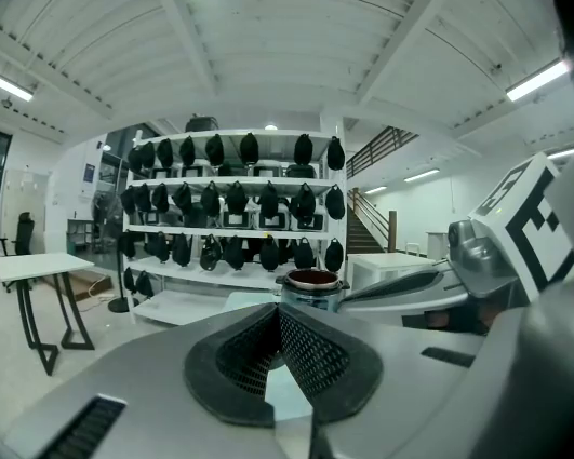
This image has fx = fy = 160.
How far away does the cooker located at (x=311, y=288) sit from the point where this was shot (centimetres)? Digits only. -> 57.7
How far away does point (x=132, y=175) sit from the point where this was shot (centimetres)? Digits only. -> 112.3
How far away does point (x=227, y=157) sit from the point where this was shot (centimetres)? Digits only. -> 167.8
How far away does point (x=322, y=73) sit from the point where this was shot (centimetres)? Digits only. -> 149.6
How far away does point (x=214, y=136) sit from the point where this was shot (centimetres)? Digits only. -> 111.8
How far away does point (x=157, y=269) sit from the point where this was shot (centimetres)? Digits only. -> 117.3
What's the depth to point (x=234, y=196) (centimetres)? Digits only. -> 112.0
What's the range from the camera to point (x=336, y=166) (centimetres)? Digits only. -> 123.3
